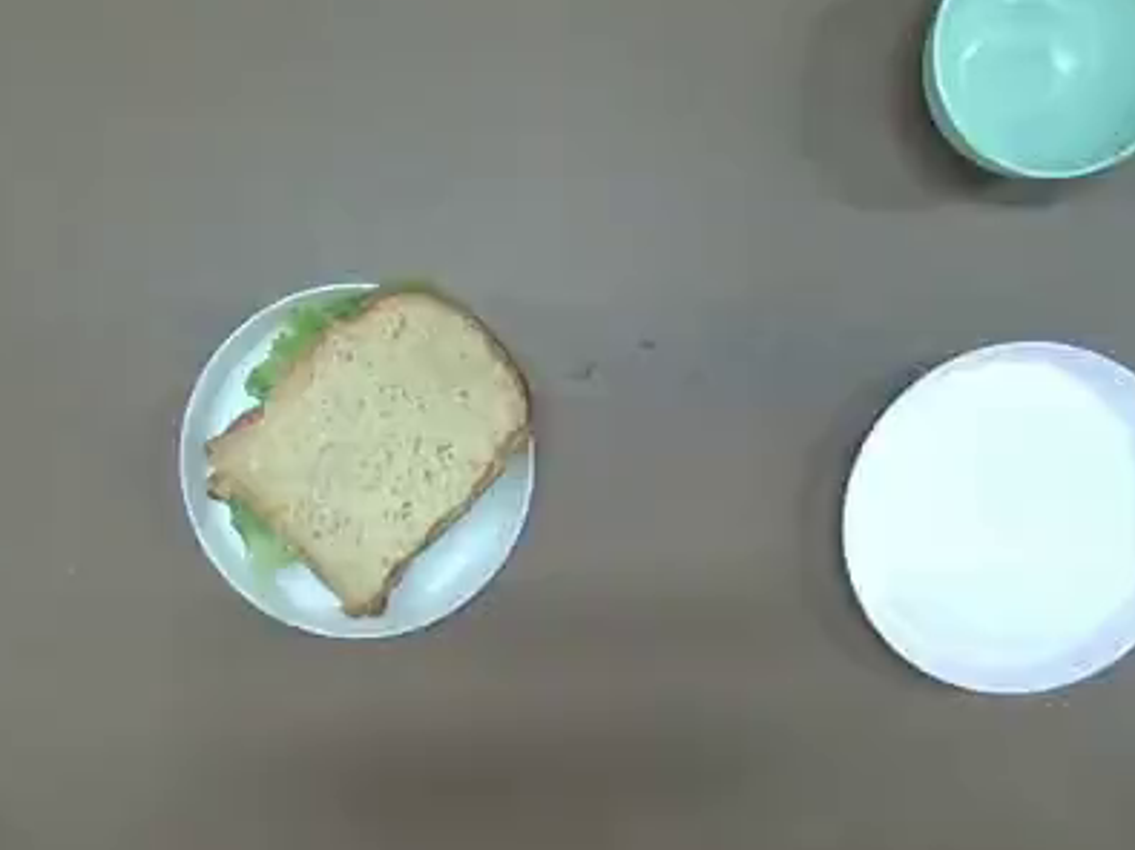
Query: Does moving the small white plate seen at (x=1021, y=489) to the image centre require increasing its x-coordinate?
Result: no
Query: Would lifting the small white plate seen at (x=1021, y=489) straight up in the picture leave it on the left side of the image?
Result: no
